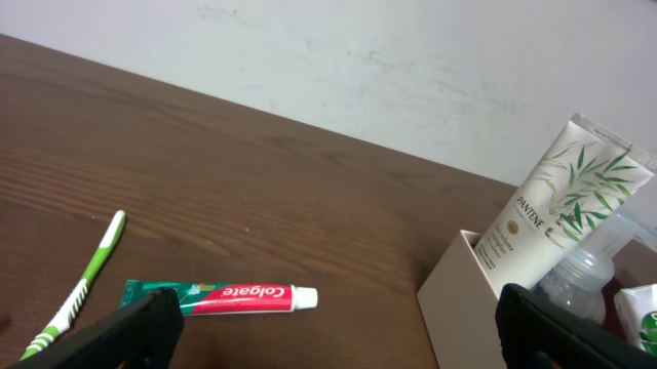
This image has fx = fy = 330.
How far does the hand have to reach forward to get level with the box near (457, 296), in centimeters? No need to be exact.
Around 13 centimeters forward.
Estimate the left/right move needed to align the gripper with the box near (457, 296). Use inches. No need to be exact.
Around 4 inches to the right.
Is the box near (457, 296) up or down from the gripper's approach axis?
To aim directly at the box near (457, 296), the end effector must shift, in its own frame, down.
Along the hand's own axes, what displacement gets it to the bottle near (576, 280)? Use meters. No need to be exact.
Move the gripper 0.18 meters to the right, 0.09 meters down and 0.11 meters forward.
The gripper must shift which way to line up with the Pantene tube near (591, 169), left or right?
Right.
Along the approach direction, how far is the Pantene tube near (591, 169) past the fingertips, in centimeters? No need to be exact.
I'd say 12 centimeters.
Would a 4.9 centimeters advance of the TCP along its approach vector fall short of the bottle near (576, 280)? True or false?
true
